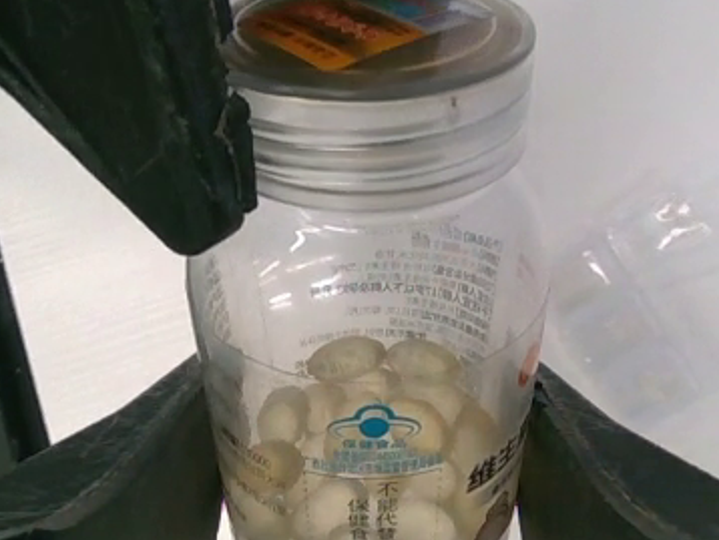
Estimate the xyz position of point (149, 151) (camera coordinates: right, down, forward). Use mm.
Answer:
(-22, -12, 84)

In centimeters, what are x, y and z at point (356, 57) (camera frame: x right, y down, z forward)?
(0.0, -2.4, 8.9)

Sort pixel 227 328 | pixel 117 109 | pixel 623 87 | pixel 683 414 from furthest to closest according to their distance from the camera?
pixel 623 87
pixel 683 414
pixel 227 328
pixel 117 109

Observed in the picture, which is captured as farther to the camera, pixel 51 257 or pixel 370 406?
pixel 51 257

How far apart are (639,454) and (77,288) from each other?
343 millimetres

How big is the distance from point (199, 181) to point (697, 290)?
32.8 centimetres

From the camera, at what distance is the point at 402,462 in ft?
0.340

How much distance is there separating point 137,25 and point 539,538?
9.0 centimetres

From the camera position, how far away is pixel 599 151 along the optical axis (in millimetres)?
374

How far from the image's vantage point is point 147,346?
1.253 feet

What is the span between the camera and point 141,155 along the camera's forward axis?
8.5 cm

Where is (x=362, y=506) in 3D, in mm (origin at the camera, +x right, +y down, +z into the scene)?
(0, 32, 107)

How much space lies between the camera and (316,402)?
10.1 cm

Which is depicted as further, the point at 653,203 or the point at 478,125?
the point at 653,203

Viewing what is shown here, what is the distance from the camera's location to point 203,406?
4.92 inches

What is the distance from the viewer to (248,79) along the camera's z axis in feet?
0.287

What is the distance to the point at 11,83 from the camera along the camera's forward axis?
8.7 cm

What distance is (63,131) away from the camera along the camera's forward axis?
90mm

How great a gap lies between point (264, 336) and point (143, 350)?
0.975ft

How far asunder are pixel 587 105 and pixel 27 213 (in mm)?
282

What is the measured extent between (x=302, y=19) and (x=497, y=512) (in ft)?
0.254

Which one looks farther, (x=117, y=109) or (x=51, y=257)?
(x=51, y=257)

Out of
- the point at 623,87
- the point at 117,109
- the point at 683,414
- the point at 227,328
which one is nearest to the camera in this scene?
the point at 117,109
